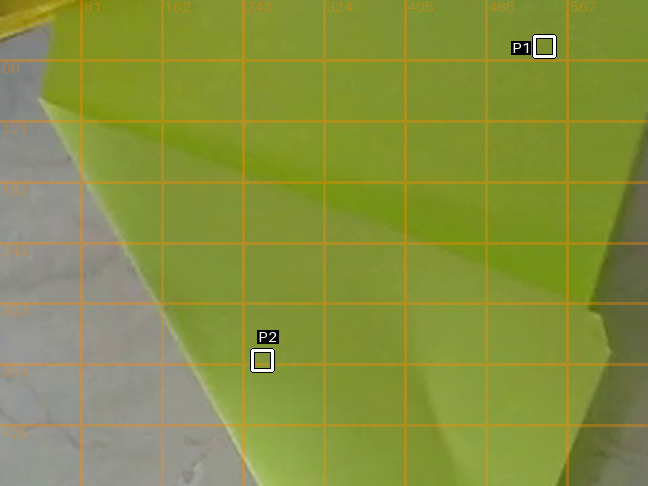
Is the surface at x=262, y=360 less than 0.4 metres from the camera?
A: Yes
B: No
A
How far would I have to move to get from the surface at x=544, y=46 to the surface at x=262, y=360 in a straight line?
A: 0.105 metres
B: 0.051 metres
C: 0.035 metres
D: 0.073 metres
D
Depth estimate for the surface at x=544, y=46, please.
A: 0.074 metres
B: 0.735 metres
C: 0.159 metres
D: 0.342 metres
C
